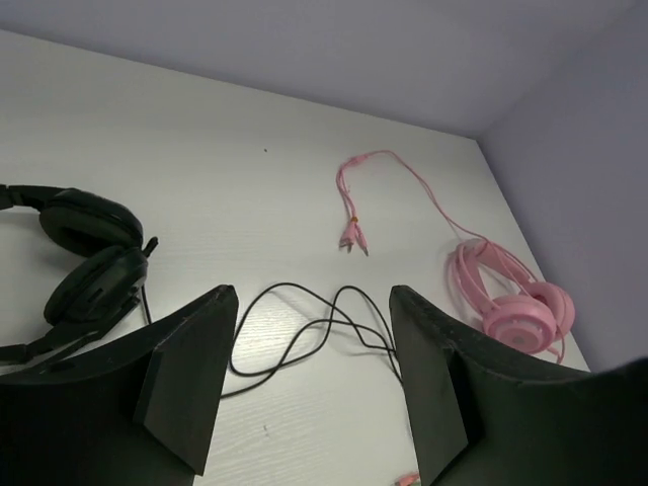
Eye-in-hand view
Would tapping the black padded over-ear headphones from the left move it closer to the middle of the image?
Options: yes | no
yes
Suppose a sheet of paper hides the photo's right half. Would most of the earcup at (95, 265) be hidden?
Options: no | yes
no
